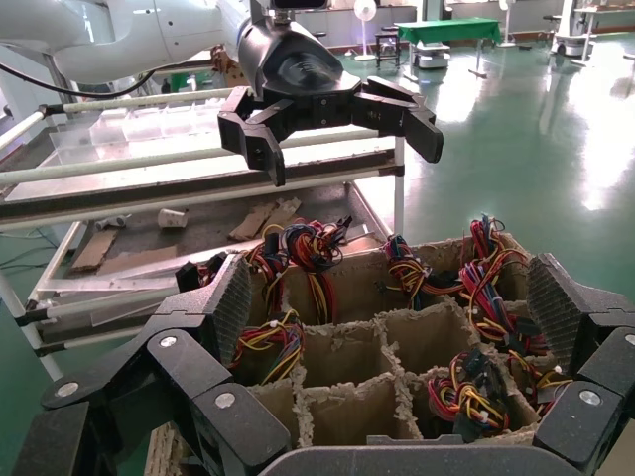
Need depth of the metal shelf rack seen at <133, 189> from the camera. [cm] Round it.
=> Maybe 109 cm.
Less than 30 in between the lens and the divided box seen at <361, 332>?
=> yes
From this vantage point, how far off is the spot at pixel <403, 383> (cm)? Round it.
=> Looks like 38 cm.
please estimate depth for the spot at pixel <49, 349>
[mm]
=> Somewhere near 1231 mm.
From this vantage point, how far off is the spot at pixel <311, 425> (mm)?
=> That's 351 mm.
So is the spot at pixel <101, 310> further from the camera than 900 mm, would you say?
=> yes
